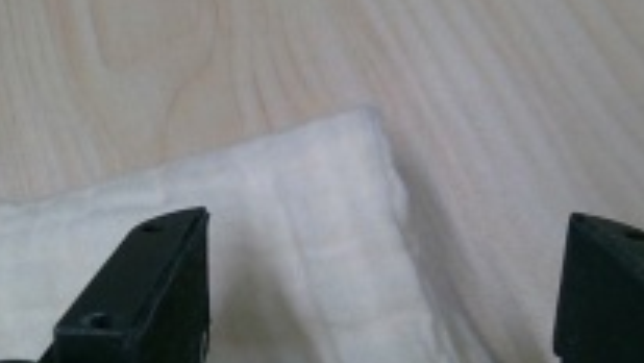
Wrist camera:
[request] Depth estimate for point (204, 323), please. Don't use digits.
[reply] Nine centimetres
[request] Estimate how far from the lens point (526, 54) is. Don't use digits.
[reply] Fifteen centimetres
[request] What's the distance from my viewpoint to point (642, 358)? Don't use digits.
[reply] Seven centimetres
